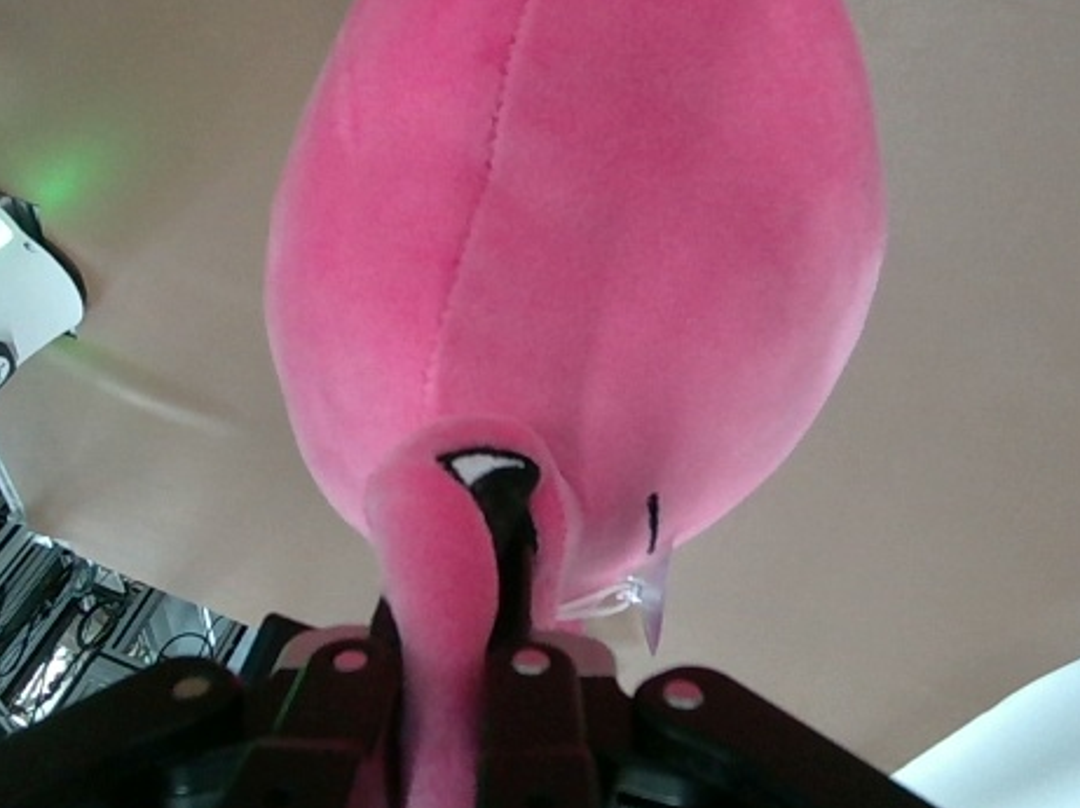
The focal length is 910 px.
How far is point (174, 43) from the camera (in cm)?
61.2
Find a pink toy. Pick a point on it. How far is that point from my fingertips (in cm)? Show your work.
Where the fingertips would meet: pixel (463, 634), depth ~ 16.4 cm
Pink toy: pixel (577, 235), depth ~ 15.6 cm
Forward = object depth - fingertip depth = 15.6 - 16.4 = -0.8 cm
Right of the fingertips ~ 2.0 cm
Down from the fingertips ~ -7.2 cm
Total distance = sqrt(forward**2 + right**2 + down**2) = sqrt((-0.8)**2 + 2.0**2 + (-7.2)**2) = 7.5 cm
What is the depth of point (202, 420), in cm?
95.7
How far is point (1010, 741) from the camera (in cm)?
89.0
